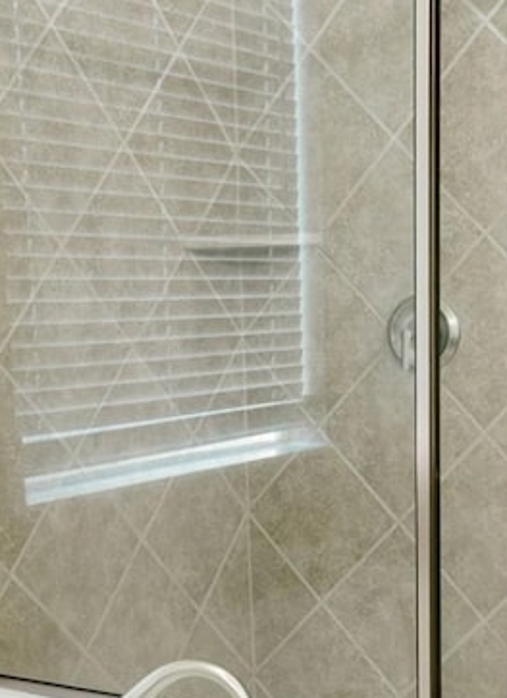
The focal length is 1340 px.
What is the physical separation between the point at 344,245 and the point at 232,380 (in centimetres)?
39

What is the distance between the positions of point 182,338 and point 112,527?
371mm

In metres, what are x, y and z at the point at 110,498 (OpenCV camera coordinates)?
(-0.26, 0.28, 2.45)

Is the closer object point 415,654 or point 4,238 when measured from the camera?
point 415,654

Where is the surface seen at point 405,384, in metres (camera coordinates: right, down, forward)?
(0.23, 0.06, 2.05)

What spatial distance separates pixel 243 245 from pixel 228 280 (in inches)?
2.7

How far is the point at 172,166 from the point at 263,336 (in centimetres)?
34

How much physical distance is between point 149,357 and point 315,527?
0.44 meters

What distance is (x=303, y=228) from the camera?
2.24m

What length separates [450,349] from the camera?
2079 millimetres

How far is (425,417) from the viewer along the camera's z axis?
2022mm

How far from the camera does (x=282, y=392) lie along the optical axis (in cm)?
233

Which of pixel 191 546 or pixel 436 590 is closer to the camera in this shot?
pixel 436 590

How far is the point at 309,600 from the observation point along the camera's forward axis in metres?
2.31

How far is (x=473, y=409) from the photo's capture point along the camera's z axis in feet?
7.02

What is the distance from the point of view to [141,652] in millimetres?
2415

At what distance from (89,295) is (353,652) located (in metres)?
0.80

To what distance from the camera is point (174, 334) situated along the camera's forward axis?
2.43 m

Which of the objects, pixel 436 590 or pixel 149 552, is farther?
pixel 149 552

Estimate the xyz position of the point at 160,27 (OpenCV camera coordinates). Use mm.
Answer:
(-161, -552, 2391)

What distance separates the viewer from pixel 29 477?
2450 millimetres
